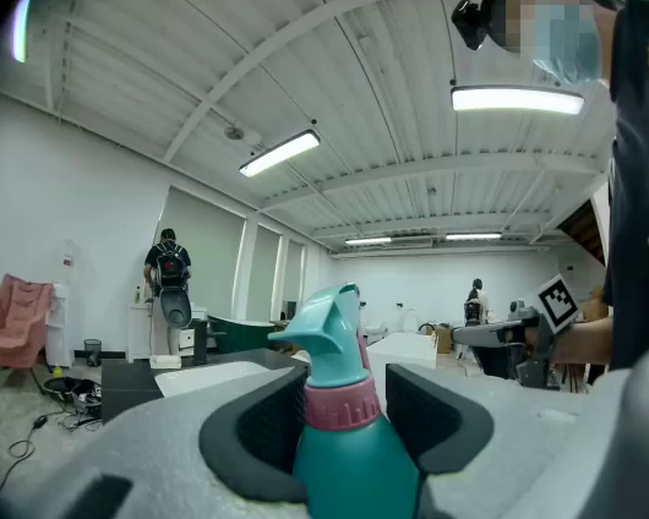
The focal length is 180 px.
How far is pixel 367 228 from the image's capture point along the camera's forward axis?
4298 millimetres

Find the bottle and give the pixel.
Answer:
(349, 458)

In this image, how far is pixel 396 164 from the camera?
2310 mm

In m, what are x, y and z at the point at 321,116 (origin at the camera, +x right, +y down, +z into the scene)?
(-0.069, -1.558, 1.781)

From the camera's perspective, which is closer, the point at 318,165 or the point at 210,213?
the point at 318,165

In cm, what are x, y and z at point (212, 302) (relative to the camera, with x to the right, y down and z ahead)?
(-203.5, 74.5, 307.1)

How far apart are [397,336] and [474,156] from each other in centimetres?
286.9

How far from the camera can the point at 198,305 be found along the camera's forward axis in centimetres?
284.7

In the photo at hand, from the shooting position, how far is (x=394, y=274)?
502.1 centimetres

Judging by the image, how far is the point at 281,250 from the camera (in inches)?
176.59

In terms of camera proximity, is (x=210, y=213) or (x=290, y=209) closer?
(x=210, y=213)

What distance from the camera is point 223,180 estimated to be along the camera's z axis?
9.809ft

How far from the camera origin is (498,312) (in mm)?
3391

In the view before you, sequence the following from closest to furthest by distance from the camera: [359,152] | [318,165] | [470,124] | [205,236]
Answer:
[470,124]
[359,152]
[318,165]
[205,236]

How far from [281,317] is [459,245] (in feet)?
16.408

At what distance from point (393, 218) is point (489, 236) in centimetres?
211.1

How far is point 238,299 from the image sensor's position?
3394 mm

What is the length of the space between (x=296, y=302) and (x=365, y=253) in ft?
7.934
